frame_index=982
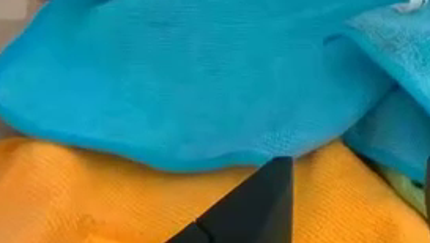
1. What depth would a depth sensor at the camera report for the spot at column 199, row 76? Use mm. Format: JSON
{"estimate_mm": 225}
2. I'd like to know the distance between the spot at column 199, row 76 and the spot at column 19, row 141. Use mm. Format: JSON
{"estimate_mm": 79}
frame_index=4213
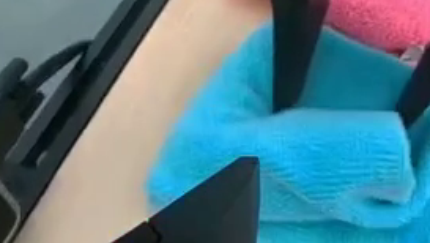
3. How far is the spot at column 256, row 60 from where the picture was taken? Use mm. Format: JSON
{"estimate_mm": 213}
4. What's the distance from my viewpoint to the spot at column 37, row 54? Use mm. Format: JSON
{"estimate_mm": 1228}
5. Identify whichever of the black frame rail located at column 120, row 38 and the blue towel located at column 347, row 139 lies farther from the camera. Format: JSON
{"estimate": "black frame rail"}
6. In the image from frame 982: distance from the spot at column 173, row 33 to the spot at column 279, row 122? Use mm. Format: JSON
{"estimate_mm": 61}
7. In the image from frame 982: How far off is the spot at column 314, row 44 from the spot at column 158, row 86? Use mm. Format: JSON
{"estimate_mm": 69}
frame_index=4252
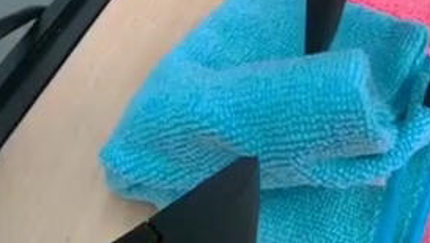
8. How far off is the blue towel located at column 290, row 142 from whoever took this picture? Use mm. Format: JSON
{"estimate_mm": 142}
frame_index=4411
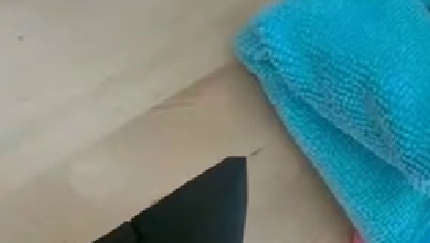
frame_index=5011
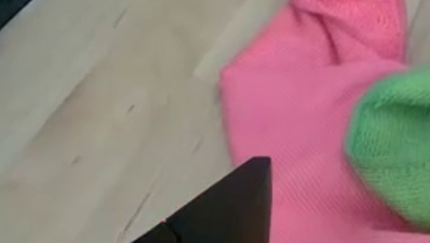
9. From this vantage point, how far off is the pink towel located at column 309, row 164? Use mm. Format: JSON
{"estimate_mm": 225}
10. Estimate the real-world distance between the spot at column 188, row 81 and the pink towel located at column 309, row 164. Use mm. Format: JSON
{"estimate_mm": 81}
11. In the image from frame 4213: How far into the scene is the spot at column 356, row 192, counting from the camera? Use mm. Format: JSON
{"estimate_mm": 161}
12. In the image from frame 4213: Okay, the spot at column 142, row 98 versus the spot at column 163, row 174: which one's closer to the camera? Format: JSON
{"estimate": "spot at column 163, row 174"}
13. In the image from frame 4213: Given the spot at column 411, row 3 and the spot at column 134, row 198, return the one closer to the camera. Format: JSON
{"estimate": "spot at column 134, row 198"}
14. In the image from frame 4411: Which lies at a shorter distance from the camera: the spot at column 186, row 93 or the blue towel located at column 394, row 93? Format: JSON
{"estimate": "blue towel located at column 394, row 93"}
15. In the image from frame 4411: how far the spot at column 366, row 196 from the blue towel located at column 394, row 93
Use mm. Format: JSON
{"estimate_mm": 41}
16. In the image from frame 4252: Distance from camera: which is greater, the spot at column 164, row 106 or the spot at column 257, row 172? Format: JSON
{"estimate": "spot at column 164, row 106"}
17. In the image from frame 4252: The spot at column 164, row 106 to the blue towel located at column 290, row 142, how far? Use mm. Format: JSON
{"estimate_mm": 42}
